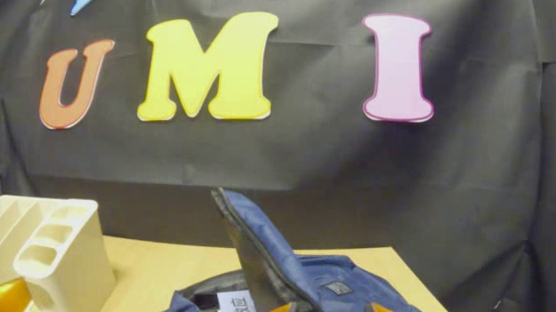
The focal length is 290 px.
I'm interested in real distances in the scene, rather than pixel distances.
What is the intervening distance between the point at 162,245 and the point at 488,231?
0.88m

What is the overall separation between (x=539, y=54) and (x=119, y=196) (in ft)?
4.05

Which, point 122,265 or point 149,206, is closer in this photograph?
point 122,265

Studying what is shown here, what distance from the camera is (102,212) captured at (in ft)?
2.41

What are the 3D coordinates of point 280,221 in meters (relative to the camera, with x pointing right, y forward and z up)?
(0.005, 0.687, -0.177)

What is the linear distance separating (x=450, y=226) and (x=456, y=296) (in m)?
0.26

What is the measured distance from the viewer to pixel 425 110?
597 millimetres

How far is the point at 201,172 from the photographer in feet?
2.27

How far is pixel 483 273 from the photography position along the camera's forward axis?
60.4 centimetres

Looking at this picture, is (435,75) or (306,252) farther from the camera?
(306,252)

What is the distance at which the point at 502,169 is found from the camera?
58.4 centimetres

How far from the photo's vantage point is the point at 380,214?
66.6cm

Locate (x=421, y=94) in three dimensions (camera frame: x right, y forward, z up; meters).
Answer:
(0.316, 0.600, 0.172)

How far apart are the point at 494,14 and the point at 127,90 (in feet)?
3.34

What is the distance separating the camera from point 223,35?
0.68m

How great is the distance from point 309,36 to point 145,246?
2.360ft

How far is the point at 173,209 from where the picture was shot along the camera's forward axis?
705 mm

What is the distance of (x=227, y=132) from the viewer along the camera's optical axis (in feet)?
2.25

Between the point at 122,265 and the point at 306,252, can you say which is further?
the point at 306,252

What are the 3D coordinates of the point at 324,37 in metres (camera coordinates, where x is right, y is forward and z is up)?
(0.096, 0.650, 0.329)

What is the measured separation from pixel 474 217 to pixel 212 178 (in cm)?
67.3
